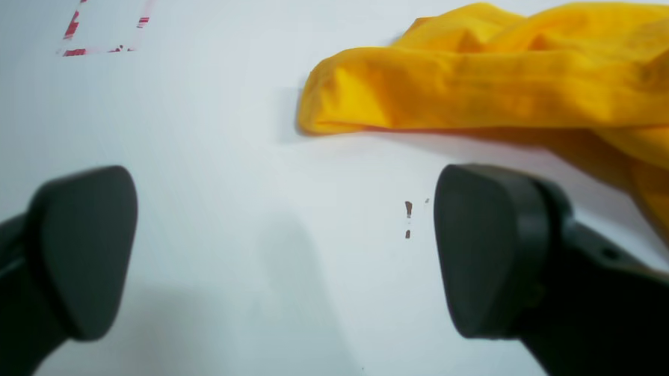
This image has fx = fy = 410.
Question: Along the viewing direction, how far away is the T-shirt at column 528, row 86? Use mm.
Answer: About 223 mm.

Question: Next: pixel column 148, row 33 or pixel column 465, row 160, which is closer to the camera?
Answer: Looks like pixel column 465, row 160.

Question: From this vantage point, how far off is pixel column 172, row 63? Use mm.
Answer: About 342 mm from the camera.

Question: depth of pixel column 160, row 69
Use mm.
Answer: It's roughly 340 mm from the lens.

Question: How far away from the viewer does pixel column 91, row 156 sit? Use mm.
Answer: It's roughly 295 mm from the lens.

